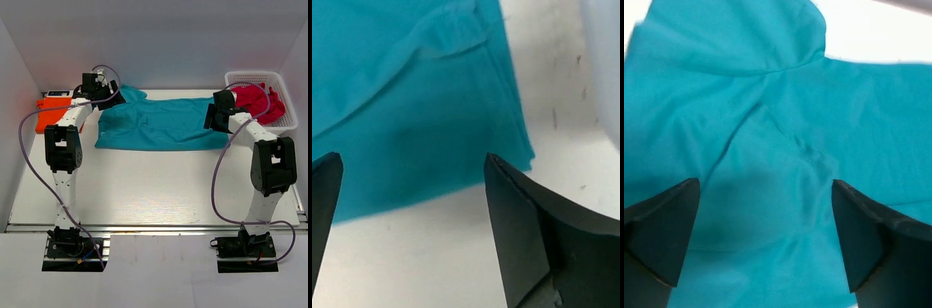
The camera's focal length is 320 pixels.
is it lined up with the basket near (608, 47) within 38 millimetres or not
no
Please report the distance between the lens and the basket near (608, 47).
111 millimetres
